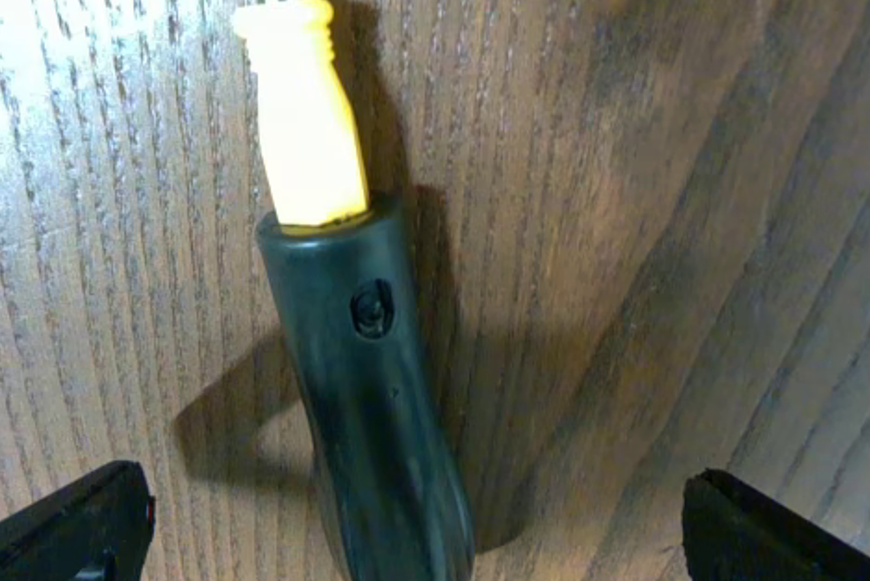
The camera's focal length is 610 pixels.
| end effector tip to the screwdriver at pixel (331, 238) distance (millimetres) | 48 |
